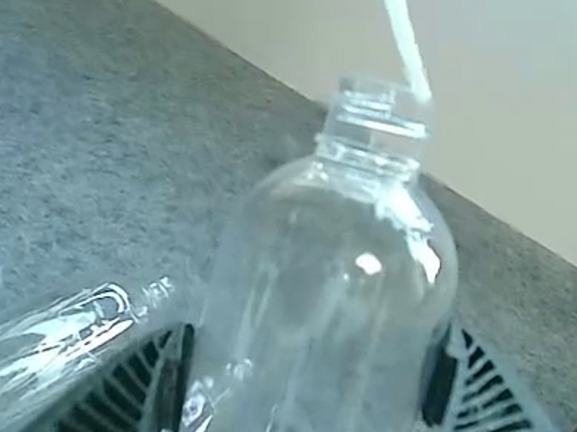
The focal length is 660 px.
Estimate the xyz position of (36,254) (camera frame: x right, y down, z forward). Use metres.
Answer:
(-0.110, 0.017, 0.286)

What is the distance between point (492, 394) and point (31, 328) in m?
0.17

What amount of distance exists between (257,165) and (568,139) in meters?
0.20

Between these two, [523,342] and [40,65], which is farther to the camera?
[40,65]

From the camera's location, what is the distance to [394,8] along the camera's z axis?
1.510 feet

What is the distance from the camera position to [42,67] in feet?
1.35

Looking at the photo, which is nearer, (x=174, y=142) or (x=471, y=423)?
(x=471, y=423)

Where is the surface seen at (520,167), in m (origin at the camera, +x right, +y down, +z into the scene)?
(0.153, -0.032, 0.447)

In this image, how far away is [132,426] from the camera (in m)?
0.10

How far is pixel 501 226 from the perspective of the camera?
0.46m

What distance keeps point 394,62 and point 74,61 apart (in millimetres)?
219

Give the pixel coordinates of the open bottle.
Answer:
[316,328]

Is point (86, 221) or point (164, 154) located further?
point (164, 154)

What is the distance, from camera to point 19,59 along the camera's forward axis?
409 millimetres

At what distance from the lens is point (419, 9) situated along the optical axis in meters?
0.45

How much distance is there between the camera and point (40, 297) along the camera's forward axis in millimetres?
269

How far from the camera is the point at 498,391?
111 mm

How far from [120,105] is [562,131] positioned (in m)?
0.28
